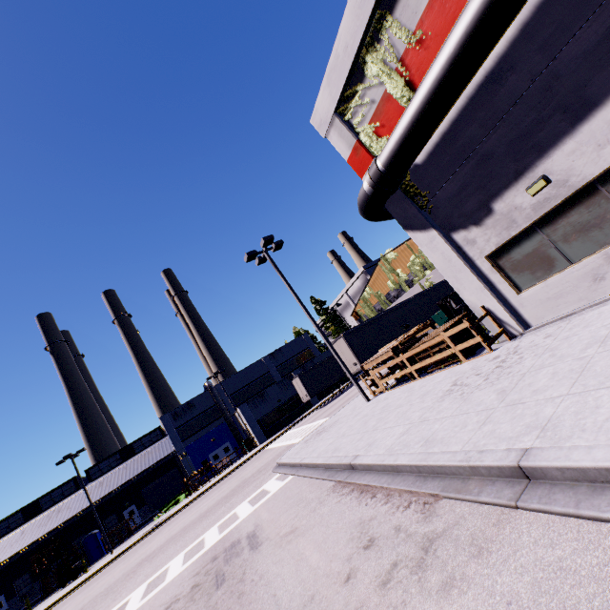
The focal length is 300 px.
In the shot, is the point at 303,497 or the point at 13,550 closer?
the point at 303,497

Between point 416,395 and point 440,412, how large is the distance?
3022mm

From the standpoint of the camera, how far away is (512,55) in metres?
7.05

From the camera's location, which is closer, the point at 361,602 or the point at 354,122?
the point at 361,602

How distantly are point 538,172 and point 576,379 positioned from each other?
18.1 ft

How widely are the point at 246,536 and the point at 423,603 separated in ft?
24.5

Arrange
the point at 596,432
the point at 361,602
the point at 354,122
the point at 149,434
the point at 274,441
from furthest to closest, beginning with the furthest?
1. the point at 149,434
2. the point at 274,441
3. the point at 354,122
4. the point at 361,602
5. the point at 596,432

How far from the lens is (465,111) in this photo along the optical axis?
27.1 feet

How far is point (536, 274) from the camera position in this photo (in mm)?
8656

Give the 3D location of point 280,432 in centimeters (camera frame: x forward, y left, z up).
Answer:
(3344, 266, -1395)

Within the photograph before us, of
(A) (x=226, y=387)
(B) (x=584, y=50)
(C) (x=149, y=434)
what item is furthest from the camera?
(C) (x=149, y=434)

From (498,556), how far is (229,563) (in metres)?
7.31

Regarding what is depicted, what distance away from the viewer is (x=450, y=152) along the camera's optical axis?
899 centimetres

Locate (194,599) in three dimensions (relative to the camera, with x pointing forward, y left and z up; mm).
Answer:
(7113, 2567, -6858)

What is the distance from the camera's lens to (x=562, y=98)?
6.70 m

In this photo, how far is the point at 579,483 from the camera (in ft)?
10.5

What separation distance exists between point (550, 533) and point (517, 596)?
0.72 m

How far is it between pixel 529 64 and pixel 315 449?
13537 mm

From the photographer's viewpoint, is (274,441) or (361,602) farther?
(274,441)

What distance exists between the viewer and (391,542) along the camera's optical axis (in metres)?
4.43

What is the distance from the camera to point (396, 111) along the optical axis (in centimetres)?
973

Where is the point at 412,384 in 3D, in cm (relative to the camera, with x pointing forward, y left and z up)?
(1219, -428, -318)

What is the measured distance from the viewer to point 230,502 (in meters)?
15.5
